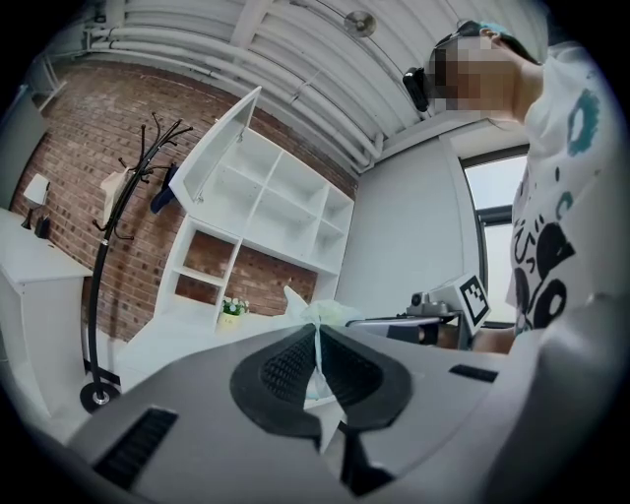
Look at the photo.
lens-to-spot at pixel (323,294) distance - 113.6 centimetres
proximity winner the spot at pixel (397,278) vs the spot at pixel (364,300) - The spot at pixel (397,278)
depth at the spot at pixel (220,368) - 4.5 centimetres
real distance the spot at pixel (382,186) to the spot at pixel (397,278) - 100.2 centimetres
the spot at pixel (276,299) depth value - 110.9 centimetres
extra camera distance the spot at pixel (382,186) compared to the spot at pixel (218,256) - 56.0 centimetres
